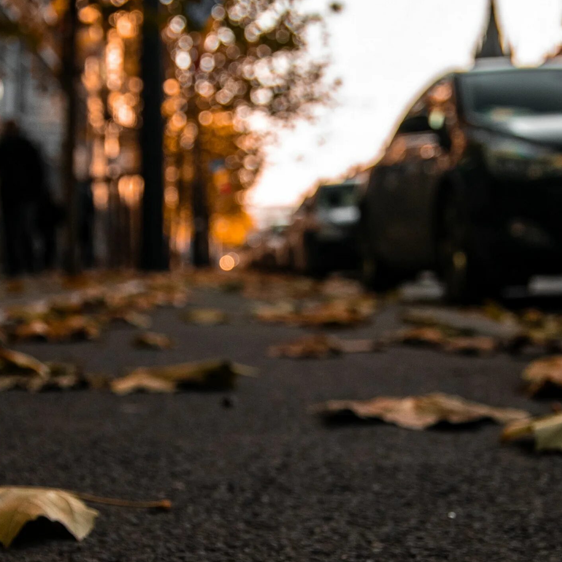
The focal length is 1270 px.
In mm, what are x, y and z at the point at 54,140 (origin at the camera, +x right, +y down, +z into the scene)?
(-7008, -4343, 39700)

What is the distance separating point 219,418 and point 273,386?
0.74 metres

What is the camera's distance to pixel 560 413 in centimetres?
299

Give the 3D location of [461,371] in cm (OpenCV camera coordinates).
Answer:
(65, 33, 452)

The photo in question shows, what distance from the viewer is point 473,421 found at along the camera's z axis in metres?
3.21

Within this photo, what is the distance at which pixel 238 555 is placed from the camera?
193 cm

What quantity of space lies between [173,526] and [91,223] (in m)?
22.0

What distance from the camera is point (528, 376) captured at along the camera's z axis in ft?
12.8

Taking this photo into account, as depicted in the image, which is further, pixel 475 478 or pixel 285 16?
pixel 285 16

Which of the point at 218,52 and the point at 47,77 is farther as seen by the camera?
the point at 47,77

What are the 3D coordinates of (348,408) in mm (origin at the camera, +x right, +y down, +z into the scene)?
(178, 338, 3343)

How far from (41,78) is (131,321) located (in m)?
20.9

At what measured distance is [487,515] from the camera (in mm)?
2175

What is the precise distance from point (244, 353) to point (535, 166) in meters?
2.72

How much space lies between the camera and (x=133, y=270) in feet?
70.7

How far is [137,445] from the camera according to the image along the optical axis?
2946 millimetres

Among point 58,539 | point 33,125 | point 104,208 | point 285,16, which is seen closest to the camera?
point 58,539

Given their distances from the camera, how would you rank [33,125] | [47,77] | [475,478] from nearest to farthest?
[475,478]
[47,77]
[33,125]

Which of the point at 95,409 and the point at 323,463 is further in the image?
the point at 95,409

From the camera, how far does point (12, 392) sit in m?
4.00

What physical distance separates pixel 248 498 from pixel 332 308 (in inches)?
216

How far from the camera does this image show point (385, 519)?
216 cm

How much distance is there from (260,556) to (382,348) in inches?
142
